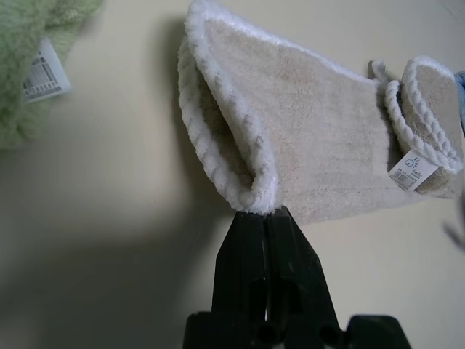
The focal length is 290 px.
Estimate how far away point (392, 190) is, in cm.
24.6
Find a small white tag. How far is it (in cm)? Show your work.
Position in the image: (412, 171)
Endpoints: (401, 159), (423, 181)
Apparent size = sqrt((423 - 401)**2 + (181 - 159)**2) = 31 px
True size ~ 2.7 cm
Distance = focal length * true size / apparent size = 290 * 2.7 / 31 = 25.3 cm
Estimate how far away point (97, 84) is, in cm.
12.5
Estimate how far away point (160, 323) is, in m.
0.12
